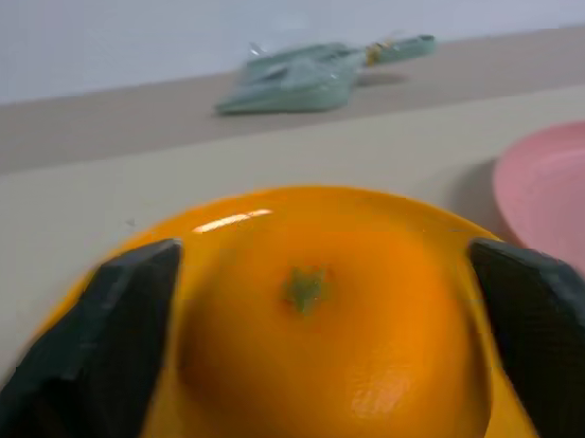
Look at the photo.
In terms of distance to the camera, which is greater: the spot at pixel 223,232 or the spot at pixel 401,305? Answer in a sentence.
Between the spot at pixel 223,232 and the spot at pixel 401,305, the more distant from the lens is the spot at pixel 223,232.

What's the camera depth reading for the spot at pixel 392,280? Measure in meters. Answer in a sentence.
The camera is separated from the spot at pixel 392,280 by 0.09 metres.

camera to the spot at pixel 441,213 distance pls
Measure in meters. Answer in a sentence.
The spot at pixel 441,213 is at a depth of 0.21 metres.

